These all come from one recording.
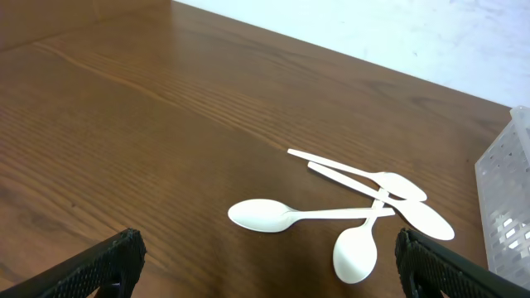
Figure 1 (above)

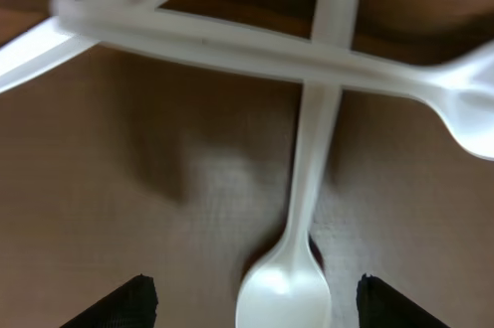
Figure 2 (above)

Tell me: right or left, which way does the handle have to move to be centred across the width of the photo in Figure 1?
left
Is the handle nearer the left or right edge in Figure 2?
left
